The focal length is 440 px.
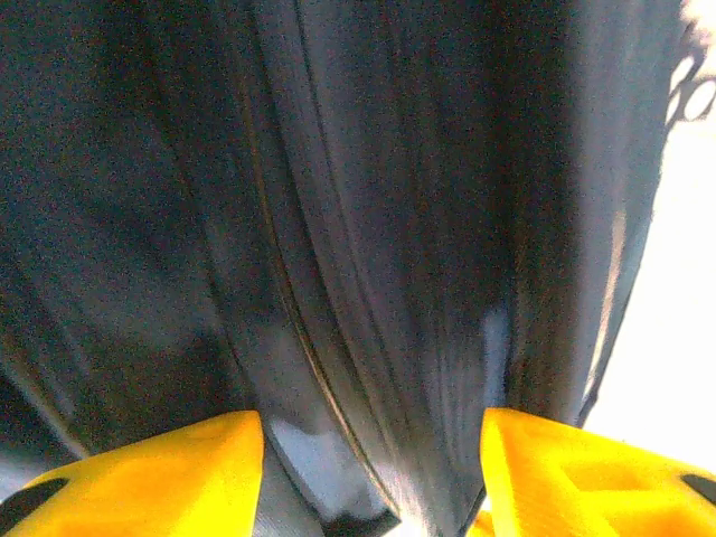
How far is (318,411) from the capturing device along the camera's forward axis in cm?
10.1

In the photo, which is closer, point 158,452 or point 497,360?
point 158,452

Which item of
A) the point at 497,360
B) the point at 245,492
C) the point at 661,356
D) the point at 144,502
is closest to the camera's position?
the point at 144,502

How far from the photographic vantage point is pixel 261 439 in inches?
3.60

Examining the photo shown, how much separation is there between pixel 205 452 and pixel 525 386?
2.87 inches

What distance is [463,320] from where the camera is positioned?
98 mm

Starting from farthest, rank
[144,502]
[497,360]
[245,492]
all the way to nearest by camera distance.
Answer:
1. [497,360]
2. [245,492]
3. [144,502]

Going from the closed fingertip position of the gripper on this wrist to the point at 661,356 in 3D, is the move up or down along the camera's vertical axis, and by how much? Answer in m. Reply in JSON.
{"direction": "down", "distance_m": 0.090}

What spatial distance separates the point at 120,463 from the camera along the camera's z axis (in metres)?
0.069

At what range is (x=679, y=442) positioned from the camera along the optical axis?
0.588m

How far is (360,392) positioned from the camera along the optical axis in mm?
101

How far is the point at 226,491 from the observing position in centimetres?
7.2

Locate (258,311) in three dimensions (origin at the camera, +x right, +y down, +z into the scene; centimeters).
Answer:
(-2.1, 0.9, 9.0)

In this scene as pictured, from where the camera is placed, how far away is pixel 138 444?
0.242 ft

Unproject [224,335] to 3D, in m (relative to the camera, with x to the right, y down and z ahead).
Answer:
(-0.029, 0.014, 0.091)

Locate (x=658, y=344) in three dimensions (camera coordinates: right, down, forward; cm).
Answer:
(42.7, 10.8, 62.9)

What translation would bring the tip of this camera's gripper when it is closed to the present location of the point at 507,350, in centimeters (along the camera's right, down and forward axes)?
(3.3, -1.6, 1.0)

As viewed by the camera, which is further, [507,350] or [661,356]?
[661,356]

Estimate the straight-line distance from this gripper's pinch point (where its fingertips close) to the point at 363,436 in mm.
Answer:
15

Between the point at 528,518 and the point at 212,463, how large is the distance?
0.050m

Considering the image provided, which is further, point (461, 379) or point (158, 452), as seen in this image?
point (461, 379)

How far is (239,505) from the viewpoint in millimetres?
79

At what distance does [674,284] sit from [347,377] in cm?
70.9

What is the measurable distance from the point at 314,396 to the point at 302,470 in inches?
0.86

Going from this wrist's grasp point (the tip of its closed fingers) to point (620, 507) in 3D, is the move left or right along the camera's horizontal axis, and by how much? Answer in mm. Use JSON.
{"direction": "right", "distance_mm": 32}

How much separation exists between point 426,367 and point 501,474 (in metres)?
0.028

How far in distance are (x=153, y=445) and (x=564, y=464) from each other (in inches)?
2.66
